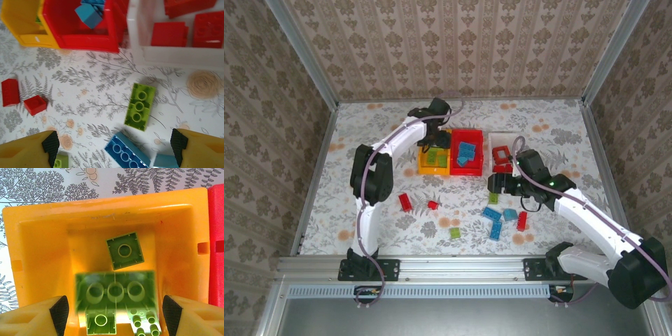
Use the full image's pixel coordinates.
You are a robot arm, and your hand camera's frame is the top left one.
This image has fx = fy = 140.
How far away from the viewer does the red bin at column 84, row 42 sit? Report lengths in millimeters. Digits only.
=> 222
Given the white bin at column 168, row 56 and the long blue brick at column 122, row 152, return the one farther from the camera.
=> long blue brick
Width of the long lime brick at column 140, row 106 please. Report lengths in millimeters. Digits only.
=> 32
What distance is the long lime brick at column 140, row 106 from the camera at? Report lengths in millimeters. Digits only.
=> 197
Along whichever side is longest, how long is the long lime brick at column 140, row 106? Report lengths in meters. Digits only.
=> 0.063
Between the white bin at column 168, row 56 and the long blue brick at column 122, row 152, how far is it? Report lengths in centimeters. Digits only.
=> 14.9
